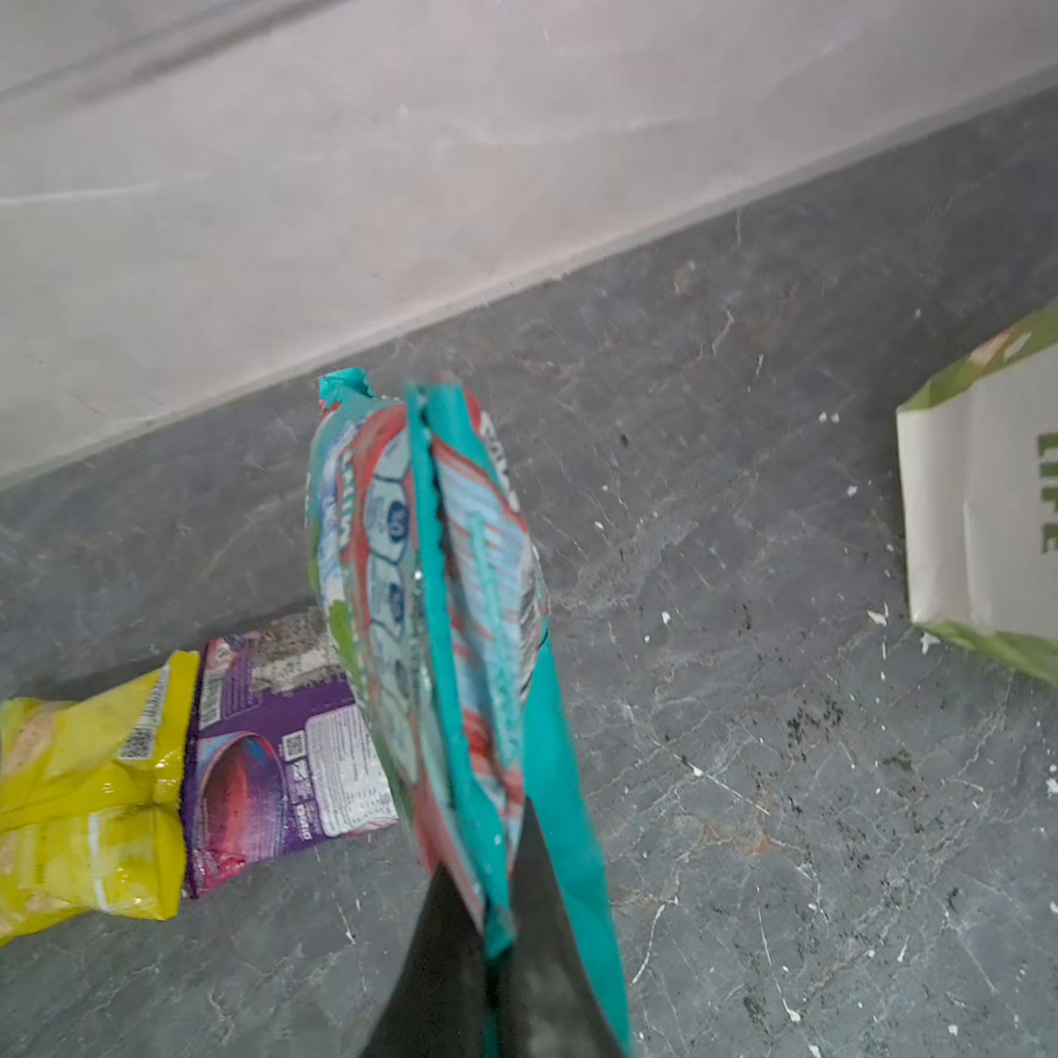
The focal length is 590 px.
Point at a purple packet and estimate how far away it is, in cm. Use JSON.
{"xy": [286, 784], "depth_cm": 30.8}
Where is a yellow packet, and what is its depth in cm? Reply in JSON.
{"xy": [80, 843], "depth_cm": 29.7}
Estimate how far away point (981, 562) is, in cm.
26.4
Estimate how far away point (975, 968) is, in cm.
24.8
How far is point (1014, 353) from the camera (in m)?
0.244
